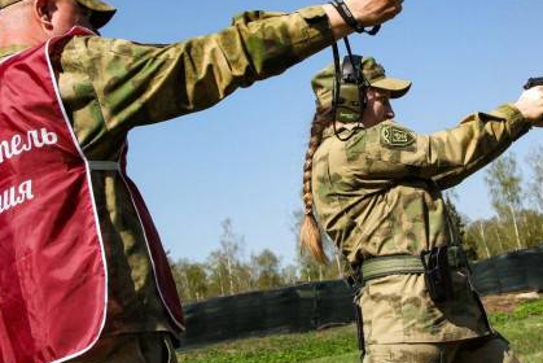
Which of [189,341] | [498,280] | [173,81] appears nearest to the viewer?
[173,81]

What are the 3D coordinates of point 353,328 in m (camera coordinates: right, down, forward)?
(2.12, 3.82, 24.07)

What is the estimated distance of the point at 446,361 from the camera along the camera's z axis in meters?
4.40

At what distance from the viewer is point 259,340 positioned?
23542mm

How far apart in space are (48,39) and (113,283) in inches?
31.7

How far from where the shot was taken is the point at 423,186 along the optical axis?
4618 mm

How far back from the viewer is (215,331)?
77.8 ft

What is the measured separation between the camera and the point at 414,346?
170 inches

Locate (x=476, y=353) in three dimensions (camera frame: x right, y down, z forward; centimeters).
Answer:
(100, 84, 454)

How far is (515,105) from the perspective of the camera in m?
4.70

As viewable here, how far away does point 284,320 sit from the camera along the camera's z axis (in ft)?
80.2

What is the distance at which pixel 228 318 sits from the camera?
23984mm

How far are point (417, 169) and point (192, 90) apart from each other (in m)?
2.09

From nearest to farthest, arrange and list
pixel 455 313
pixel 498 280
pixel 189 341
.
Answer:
1. pixel 455 313
2. pixel 189 341
3. pixel 498 280

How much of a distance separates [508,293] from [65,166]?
26102mm

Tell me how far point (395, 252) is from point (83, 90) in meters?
2.22

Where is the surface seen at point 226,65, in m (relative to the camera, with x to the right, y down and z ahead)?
(-0.13, -0.33, 2.60)

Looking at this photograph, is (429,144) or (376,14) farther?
(429,144)

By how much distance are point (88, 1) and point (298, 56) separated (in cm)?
83

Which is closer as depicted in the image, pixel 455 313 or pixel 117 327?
pixel 117 327

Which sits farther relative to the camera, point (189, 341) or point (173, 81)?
point (189, 341)

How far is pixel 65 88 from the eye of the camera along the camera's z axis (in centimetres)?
270

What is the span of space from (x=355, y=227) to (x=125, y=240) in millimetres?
2089
